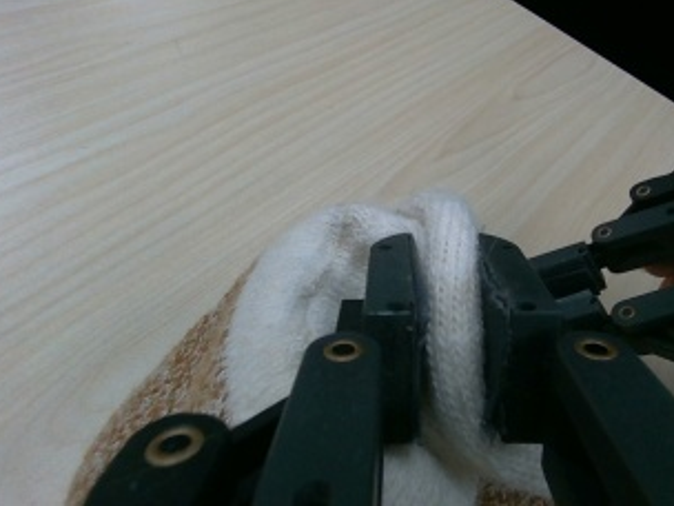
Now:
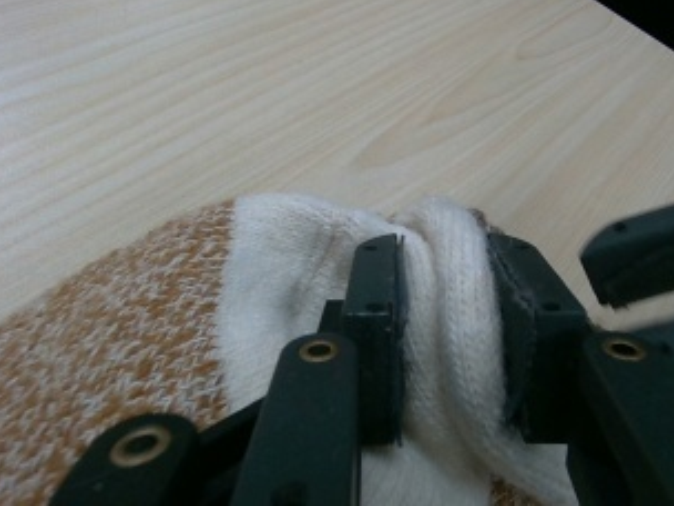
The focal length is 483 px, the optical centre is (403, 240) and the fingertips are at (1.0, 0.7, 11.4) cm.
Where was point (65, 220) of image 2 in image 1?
[156, 245]
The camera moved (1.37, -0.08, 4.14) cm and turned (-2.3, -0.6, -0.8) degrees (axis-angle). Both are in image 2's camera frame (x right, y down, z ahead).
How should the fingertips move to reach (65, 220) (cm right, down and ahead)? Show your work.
In image 1: (156, 245)
Lens distortion: small
With the camera's turn undone = (156, 245) rotated by (2.3, 0.6, 0.8) degrees = (162, 222)
Disparity in x = 162 - 65 = 97 px
Pixels from centre = 162 - 403 = -241 px
Depth = (focal length * move right - pixels from centre * move ahead) / disparity = (483 * 1.37 - (-241) * 4.14) / 97 = (661.71 - (-997.74)) / 97 = 1659.45 / 97 = 17.1 cm
Right of the camera = (x - centre x) * depth / focal length = (65 - 403) * 17.1 / 483 = -12.0 cm
Down from the camera = (y - centre y) * depth / focal length = (220 - 240) * 17.1 / 483 = -0.7 cm
From the fingertips = (right, down, depth) - fingertips = (-12.0, -0.7, 17.1) - (1.0, 0.7, 11.4) = (-13.0, -1.4, 5.7) cm
Between the fingers? no
